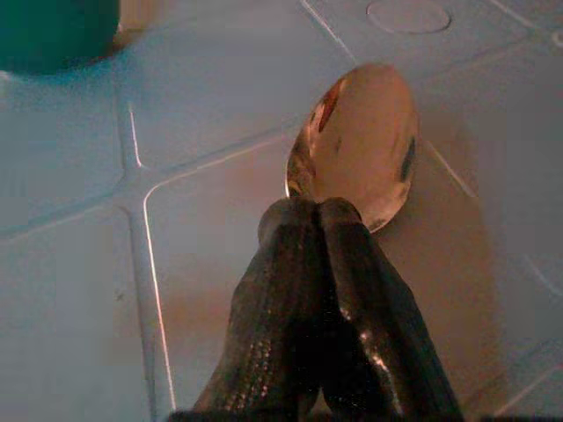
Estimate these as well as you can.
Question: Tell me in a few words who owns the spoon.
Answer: Can't tell from the photo

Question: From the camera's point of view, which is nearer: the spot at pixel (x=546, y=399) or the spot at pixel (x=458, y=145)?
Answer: the spot at pixel (x=546, y=399)

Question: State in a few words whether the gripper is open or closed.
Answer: The gripper is closed

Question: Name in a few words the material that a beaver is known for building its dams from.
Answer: Branches and mud

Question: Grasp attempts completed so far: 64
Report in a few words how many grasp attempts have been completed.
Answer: 64 grasp attempts

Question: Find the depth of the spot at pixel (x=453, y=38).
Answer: 18.9cm

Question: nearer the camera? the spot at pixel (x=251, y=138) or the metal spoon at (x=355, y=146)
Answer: the metal spoon at (x=355, y=146)

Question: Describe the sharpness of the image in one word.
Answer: Blurry

